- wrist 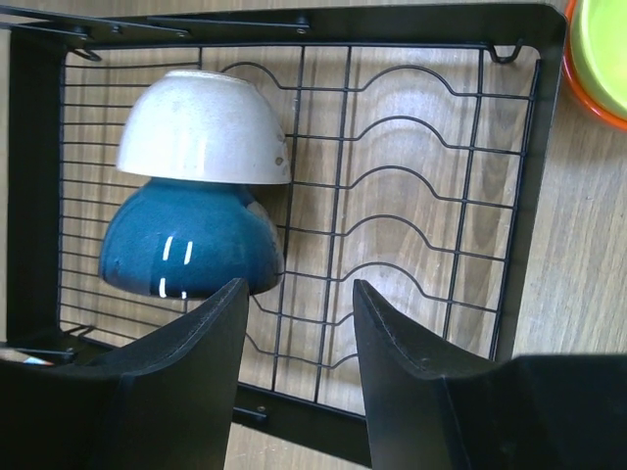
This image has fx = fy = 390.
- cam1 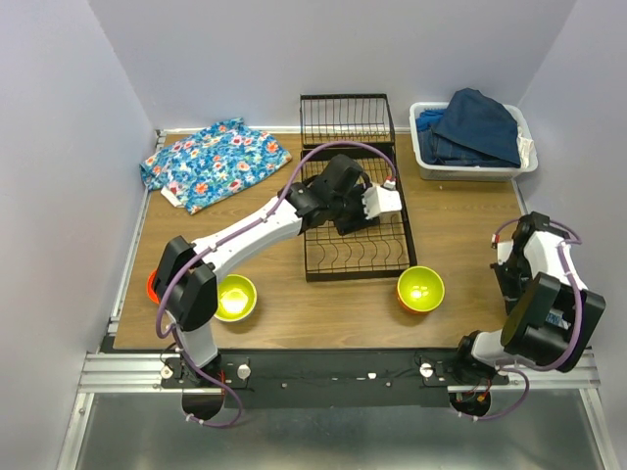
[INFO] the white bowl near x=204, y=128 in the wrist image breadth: 9.5 centimeters
